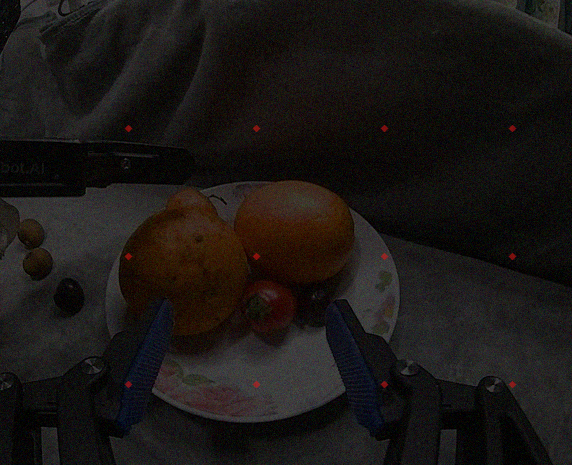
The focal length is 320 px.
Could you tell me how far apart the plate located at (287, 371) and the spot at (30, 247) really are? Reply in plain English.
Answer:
The Euclidean distance from the plate located at (287, 371) to the spot at (30, 247) measures 255 mm.
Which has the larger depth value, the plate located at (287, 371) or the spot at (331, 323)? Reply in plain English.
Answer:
In terms of distance to the camera, between the plate located at (287, 371) and the spot at (331, 323) the larger belongs to the plate located at (287, 371).
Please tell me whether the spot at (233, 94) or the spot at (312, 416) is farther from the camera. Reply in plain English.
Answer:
As for the spot at (233, 94) and the spot at (312, 416), the farther away is the spot at (233, 94).
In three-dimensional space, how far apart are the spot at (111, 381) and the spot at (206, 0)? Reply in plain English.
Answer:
Going straight from the spot at (111, 381) to the spot at (206, 0) covers 237 mm.
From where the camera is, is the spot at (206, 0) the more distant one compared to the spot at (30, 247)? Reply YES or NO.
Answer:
NO
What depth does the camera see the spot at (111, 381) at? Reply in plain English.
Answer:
The spot at (111, 381) sits 65 mm from the camera.
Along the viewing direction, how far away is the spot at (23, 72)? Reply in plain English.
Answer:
The spot at (23, 72) is at a depth of 292 mm.
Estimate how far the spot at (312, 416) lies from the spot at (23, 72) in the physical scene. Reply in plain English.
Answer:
The Euclidean distance from the spot at (23, 72) to the spot at (312, 416) measures 522 mm.
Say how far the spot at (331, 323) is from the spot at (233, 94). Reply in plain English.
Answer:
The estimated distance from the spot at (233, 94) to the spot at (331, 323) is 183 mm.
